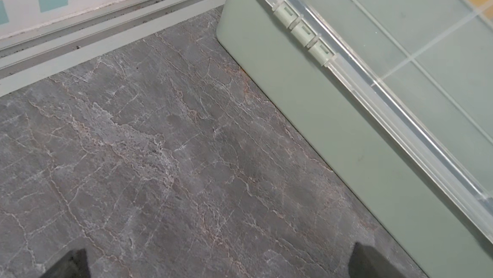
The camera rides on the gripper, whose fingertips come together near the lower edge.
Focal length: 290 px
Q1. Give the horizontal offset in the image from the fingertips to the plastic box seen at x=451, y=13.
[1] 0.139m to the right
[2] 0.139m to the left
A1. [1] 0.139m to the right

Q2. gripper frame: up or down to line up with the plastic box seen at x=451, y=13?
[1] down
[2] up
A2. [2] up

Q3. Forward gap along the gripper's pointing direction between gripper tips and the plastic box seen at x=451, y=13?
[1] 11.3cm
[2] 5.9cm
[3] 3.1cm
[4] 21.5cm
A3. [1] 11.3cm

